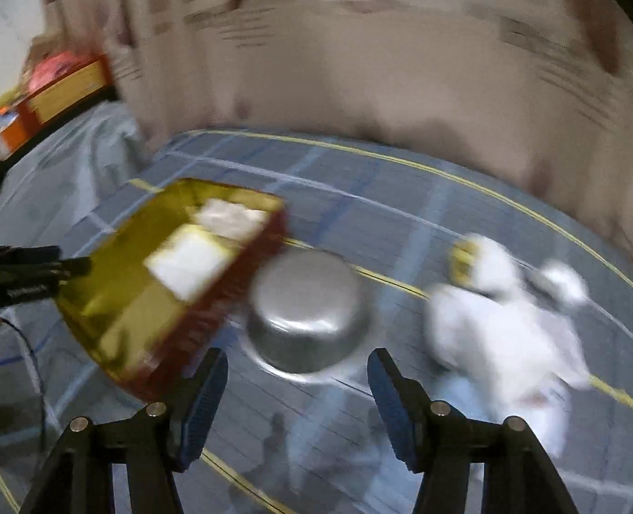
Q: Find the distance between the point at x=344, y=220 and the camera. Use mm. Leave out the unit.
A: 331
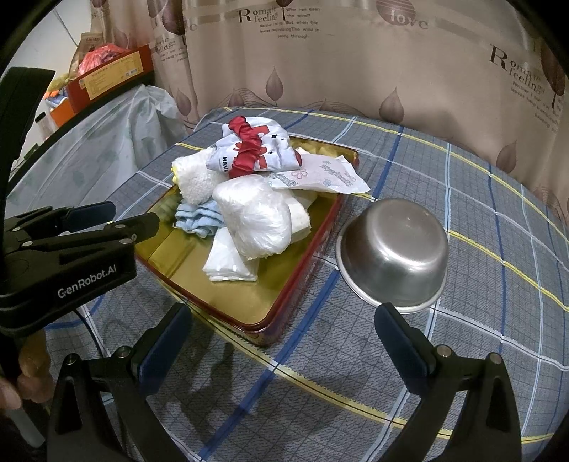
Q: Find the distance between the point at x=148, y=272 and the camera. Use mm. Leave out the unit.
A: 214
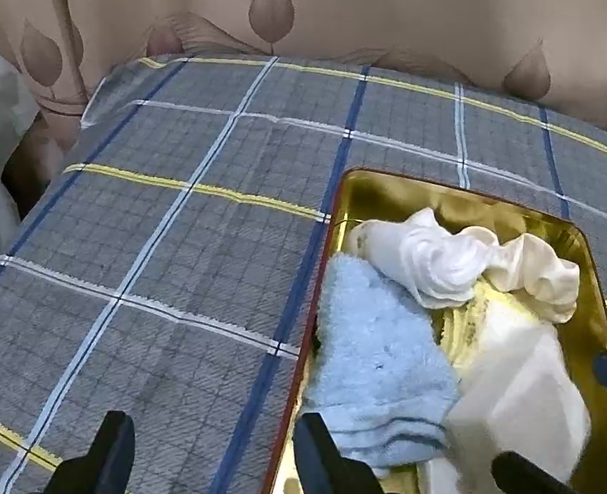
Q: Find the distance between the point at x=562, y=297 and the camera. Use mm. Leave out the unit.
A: 215
